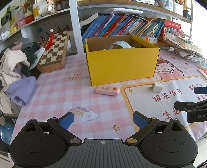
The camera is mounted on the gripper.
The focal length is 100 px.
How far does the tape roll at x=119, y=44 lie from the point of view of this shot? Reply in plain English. Approximately 261mm.
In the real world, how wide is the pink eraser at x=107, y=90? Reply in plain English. About 26mm across.
